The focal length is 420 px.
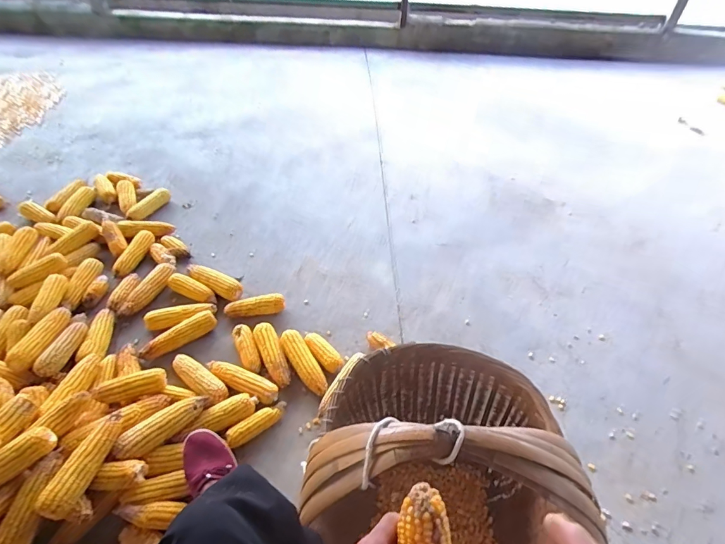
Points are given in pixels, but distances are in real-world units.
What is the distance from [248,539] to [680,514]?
2.894 ft

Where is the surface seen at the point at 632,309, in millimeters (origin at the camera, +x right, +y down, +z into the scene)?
(786, 110, 1212)

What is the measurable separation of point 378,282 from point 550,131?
1544 mm

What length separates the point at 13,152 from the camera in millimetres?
1480

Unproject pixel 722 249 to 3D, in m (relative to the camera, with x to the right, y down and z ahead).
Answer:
(1.244, -0.078, 1.436)

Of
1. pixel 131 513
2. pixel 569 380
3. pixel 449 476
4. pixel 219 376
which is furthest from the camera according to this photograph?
pixel 569 380

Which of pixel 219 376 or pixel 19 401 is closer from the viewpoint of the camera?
pixel 19 401

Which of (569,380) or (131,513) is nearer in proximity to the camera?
(131,513)

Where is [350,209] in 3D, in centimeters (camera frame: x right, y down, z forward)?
(-4.3, -22.9, 152.9)

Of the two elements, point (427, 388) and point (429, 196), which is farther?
point (429, 196)

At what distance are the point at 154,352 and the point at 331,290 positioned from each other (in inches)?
18.97

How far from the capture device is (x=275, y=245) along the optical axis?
136.2cm

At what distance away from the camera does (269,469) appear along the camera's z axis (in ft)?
2.829

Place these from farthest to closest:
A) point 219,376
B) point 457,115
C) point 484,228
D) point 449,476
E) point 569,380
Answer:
point 457,115, point 484,228, point 569,380, point 219,376, point 449,476

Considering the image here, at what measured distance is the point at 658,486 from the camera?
0.856m

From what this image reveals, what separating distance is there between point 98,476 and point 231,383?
0.291 metres

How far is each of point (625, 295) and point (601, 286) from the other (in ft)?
0.227

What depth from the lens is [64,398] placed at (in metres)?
0.795

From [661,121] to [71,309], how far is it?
2812 mm

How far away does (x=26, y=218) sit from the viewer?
131.6 cm

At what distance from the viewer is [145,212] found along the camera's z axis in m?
1.462

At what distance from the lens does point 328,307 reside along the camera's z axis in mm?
1175

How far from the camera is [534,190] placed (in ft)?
5.510
